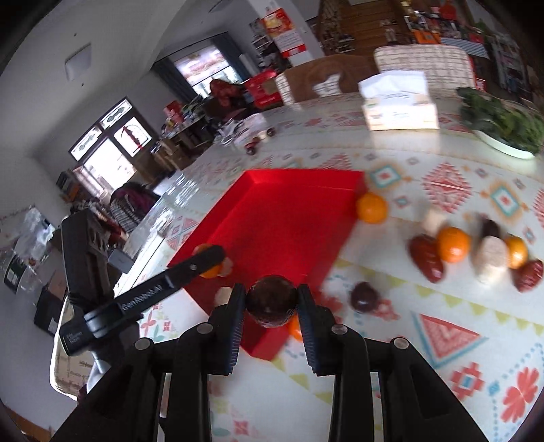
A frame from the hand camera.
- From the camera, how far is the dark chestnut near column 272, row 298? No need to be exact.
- around 10 centimeters
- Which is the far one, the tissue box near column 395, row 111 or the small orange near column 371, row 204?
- the tissue box
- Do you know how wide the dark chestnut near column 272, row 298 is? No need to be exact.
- around 3 centimeters
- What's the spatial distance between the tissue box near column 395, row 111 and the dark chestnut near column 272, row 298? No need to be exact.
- around 37 centimeters
